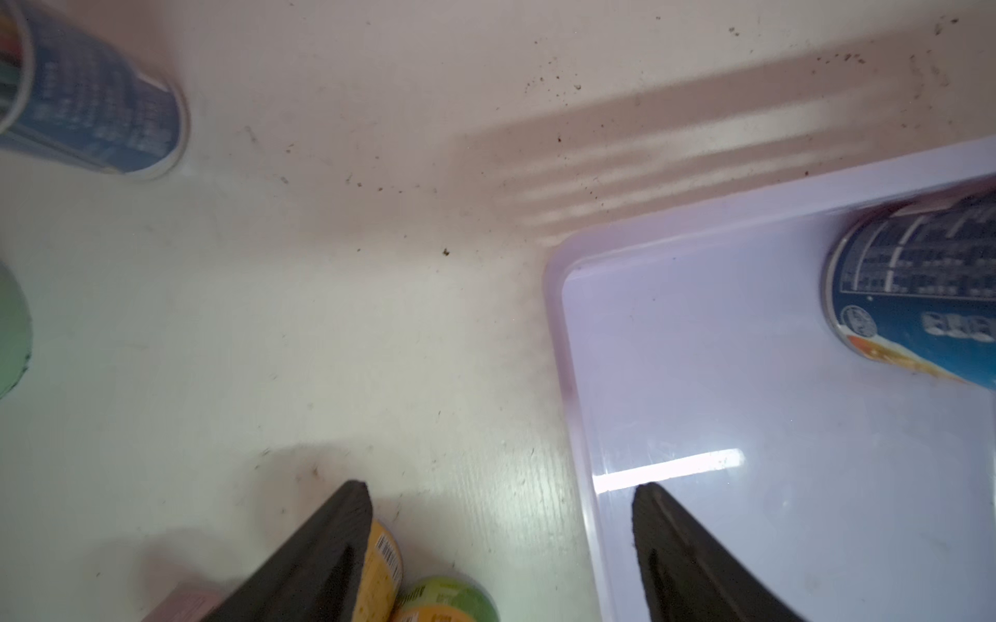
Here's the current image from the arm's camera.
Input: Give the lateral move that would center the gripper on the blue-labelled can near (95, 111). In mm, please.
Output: 187 mm to the left
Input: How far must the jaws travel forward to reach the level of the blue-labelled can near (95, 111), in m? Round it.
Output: 0.12 m
